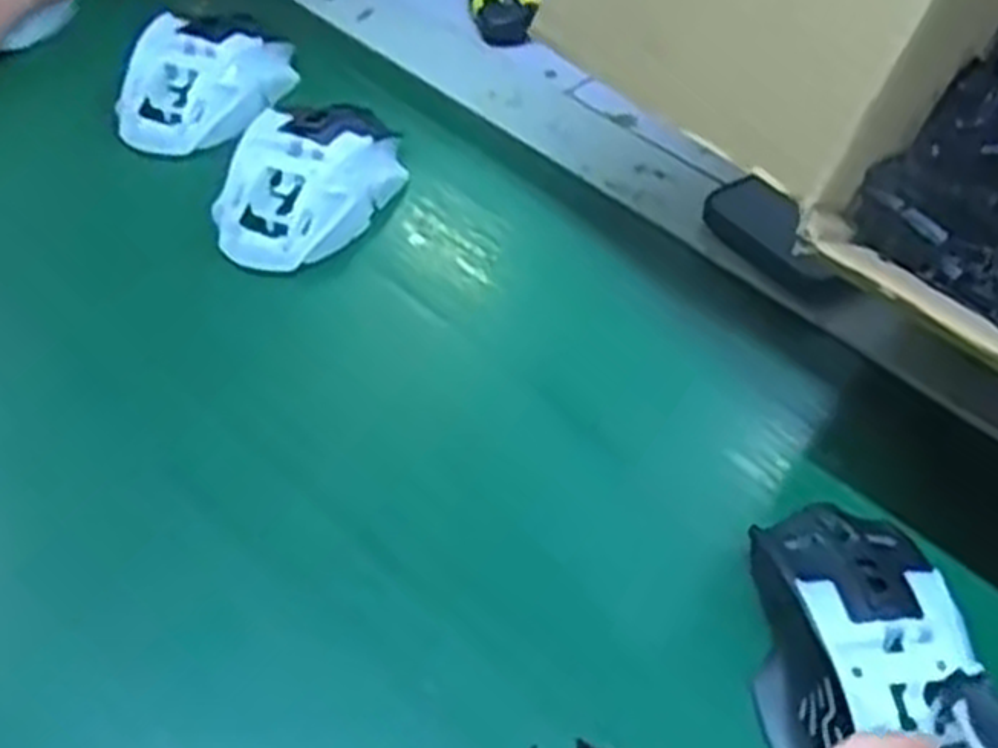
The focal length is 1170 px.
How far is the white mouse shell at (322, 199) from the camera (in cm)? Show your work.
Opposite edges: (222, 184), (406, 184)
True size ≈ 8.7 cm
Apparent size = 406 - 222 = 184 px
Depth = focal length × true size / apparent size = 1170 × 8.7 / 184 = 55.3 cm
